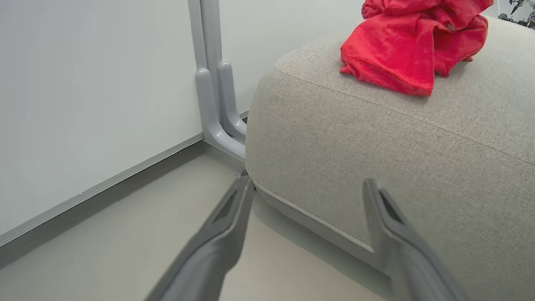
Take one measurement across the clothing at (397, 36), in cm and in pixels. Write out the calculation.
Physical size ≈ 18.1 cm
Endpoints: (349, 36), (486, 36)
Size in pixels = 486 − 349 = 137 px
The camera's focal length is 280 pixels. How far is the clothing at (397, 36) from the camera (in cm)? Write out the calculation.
Depth = focal length × physical size ÷ size in pixels = 280 × 18.1 ÷ 137 = 37.0 cm
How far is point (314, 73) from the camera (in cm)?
39.8
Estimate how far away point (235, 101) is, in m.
0.760
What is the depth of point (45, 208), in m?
0.457
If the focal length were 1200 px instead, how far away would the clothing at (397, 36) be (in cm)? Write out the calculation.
Depth = focal length × physical size ÷ size in pixels = 1200 × 18.1 ÷ 137 = 158.5 cm
